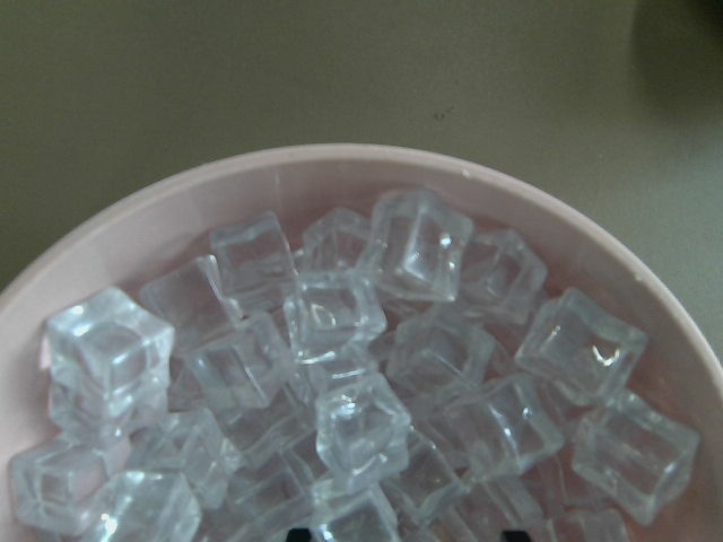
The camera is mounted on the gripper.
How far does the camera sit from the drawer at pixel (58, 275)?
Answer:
No drawer in view, so I can't say.
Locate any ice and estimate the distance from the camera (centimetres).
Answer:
(363, 425), 15.8 centimeters
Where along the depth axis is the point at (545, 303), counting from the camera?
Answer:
14.3 centimeters from the camera.
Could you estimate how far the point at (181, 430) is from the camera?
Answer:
That's 15.6 centimeters.
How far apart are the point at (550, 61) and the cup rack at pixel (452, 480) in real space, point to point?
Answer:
No cup rack in view, so I can't say.
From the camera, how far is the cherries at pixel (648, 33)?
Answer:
I can't tell, because I don't see any cherries.
